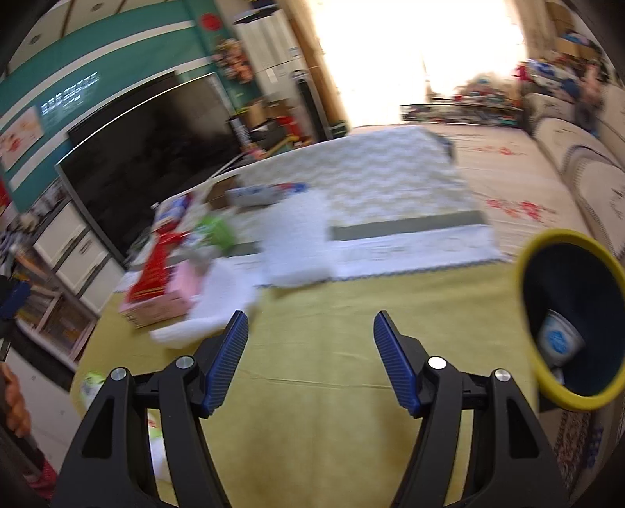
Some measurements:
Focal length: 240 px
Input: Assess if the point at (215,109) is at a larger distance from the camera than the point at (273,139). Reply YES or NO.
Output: NO.
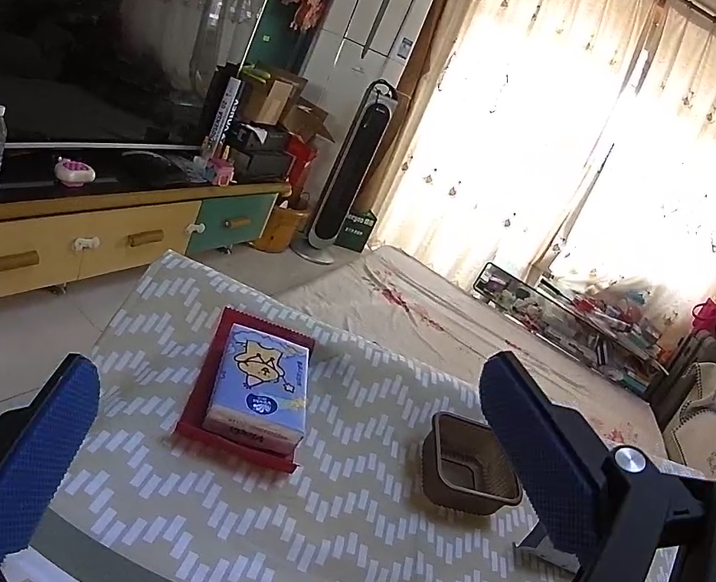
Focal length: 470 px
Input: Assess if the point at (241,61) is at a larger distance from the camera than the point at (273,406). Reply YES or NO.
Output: YES.
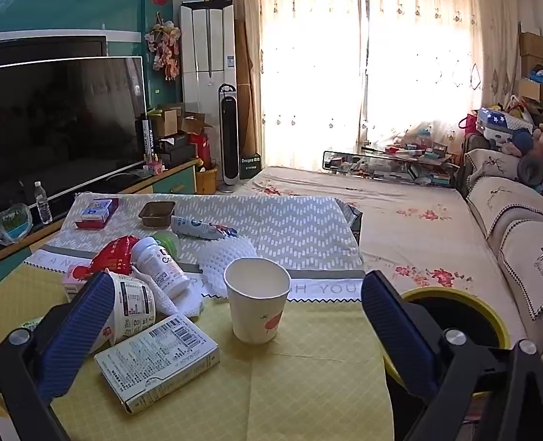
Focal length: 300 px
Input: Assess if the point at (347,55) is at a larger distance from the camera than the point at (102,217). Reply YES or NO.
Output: YES.
